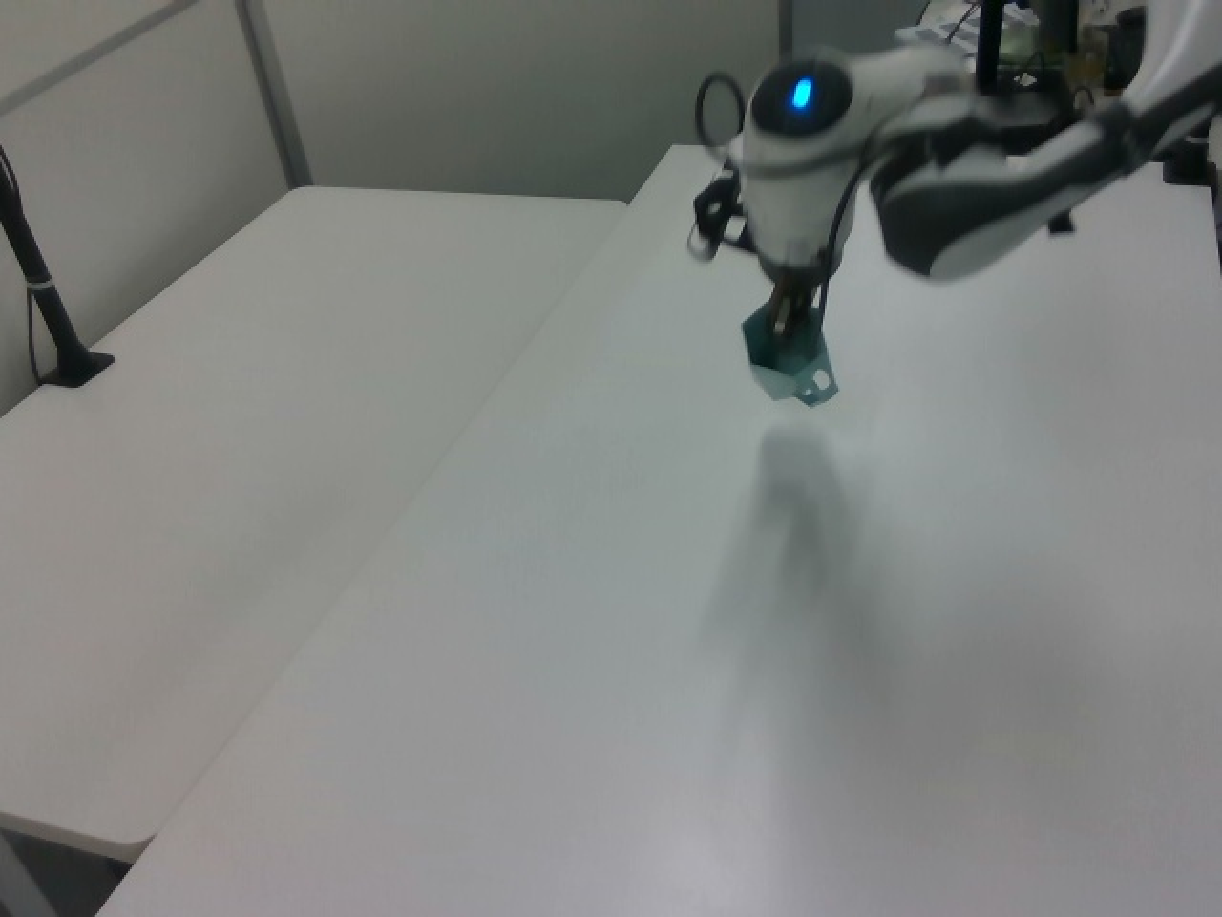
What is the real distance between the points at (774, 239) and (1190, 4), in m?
0.32
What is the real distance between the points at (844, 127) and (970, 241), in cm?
11.7
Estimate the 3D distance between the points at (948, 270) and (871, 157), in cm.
10.1
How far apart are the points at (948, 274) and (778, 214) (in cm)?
14.0
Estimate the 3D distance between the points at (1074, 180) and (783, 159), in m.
0.20
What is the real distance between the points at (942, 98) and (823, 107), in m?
0.09
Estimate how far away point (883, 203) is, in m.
0.84
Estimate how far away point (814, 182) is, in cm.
83.7
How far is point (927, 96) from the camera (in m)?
0.82
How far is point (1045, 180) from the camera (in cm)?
78.8
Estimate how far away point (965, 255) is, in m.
0.81
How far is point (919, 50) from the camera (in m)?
0.84
